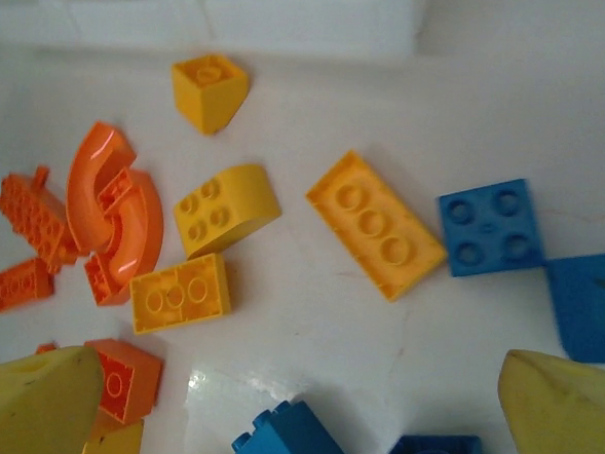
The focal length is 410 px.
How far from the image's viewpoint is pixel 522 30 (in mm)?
167

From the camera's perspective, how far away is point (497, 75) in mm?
169

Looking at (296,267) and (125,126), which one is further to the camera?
(125,126)

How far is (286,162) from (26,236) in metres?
0.218

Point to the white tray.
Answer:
(277,20)

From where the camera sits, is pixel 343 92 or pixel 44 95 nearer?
pixel 343 92

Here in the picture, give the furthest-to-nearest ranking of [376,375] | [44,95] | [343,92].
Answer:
[44,95] > [343,92] > [376,375]

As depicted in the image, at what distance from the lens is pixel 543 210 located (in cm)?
15.6

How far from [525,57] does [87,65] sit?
0.309 meters

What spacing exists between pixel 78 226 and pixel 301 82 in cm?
17.4

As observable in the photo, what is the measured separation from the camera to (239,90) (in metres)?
0.227

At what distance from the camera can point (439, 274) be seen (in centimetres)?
17.1

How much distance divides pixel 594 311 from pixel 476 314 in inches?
1.87

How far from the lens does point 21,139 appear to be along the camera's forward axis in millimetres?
352

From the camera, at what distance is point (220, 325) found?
22.3 cm

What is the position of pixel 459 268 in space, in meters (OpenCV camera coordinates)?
(0.058, 0.015, 0.149)

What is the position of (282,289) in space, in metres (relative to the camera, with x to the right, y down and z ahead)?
(-0.010, 0.032, 0.206)

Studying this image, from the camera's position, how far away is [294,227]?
0.208m
